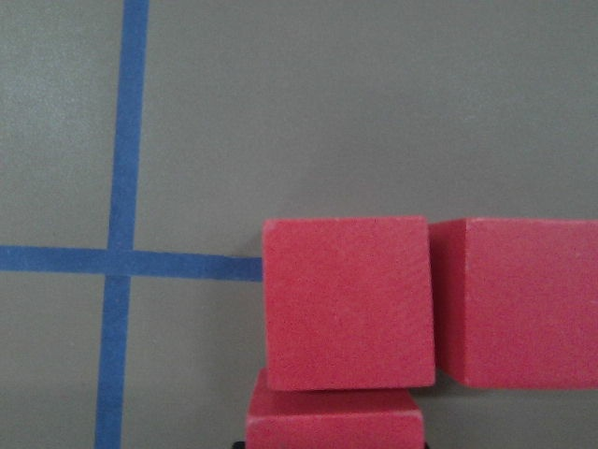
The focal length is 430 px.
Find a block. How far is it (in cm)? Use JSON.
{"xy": [348, 284], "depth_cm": 12.6}
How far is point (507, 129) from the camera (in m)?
0.183
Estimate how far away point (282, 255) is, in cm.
12.6
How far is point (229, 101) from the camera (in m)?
0.178
